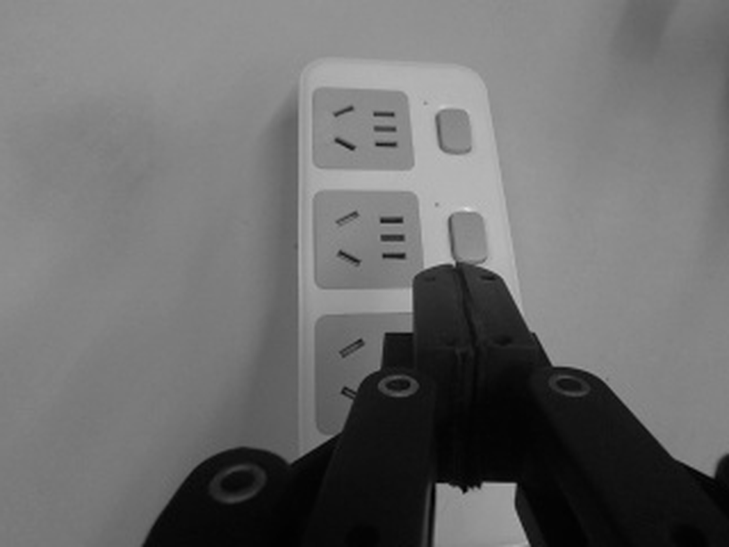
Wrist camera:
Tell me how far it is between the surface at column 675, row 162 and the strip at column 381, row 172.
Approximately 14.4 centimetres
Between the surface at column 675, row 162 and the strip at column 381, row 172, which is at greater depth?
The surface at column 675, row 162
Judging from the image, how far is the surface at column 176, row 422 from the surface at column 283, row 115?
Approximately 12.4 centimetres
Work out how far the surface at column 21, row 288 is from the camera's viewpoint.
Approximately 17.6 centimetres
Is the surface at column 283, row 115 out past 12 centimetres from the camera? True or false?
True
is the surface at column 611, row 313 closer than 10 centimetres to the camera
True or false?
False
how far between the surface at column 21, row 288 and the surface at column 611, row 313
Approximately 21.2 centimetres
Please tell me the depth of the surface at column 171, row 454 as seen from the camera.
Approximately 15.9 centimetres
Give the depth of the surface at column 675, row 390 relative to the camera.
Approximately 17.5 centimetres
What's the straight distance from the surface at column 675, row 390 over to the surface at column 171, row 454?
Approximately 17.8 centimetres
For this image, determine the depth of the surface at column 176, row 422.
Approximately 16.3 centimetres
